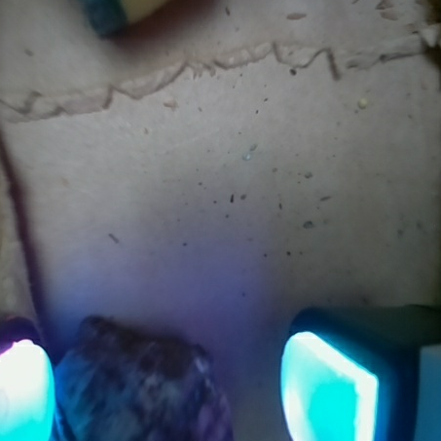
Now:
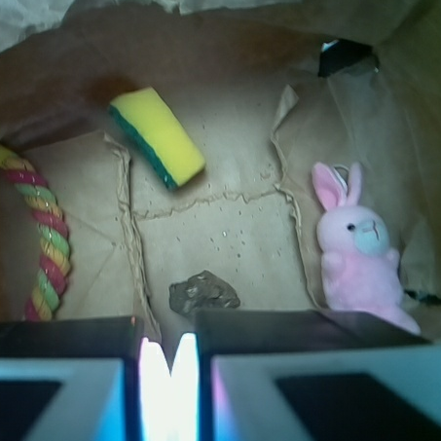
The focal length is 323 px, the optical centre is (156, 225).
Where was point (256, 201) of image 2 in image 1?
[363, 73]
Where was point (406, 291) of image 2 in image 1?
out of view
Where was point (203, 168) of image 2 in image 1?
out of view
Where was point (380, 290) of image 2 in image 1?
out of view
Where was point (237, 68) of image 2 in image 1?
out of view
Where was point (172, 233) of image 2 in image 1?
[114, 161]
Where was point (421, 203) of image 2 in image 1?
out of view
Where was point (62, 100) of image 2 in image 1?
out of view
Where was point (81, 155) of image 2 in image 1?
out of view
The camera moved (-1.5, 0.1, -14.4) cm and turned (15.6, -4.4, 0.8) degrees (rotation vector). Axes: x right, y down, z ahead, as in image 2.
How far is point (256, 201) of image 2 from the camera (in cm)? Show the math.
Match in image 1: (363, 73)
Lens distortion: too large to triangulate
Depth ≈ 21.7 cm
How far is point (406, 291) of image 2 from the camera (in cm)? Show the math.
Match in image 1: out of view, so can't triangulate
Depth ≈ 18.3 cm
